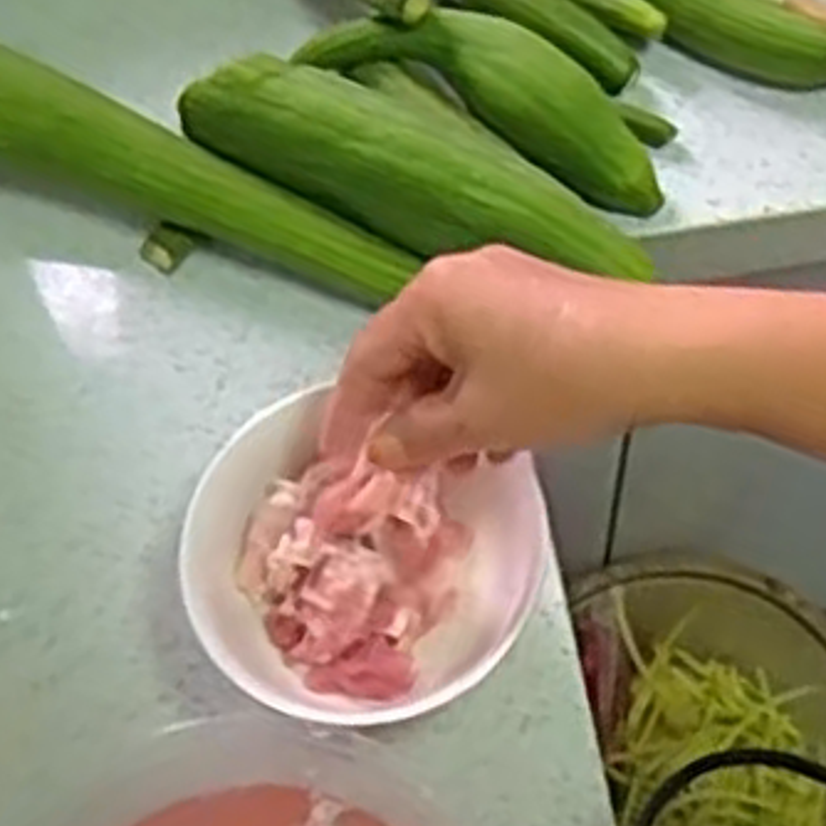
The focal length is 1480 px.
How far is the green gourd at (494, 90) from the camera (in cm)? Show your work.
Endpoints: (321, 31), (664, 201)
Physical size ≈ 17.8 cm
Size in pixels = √((664 − 321)² + (201 − 31)²) = 383 px
Distance from the camera = focal length × physical size / size in pixels = 1480 × 17.8 / 383 = 68.8 cm
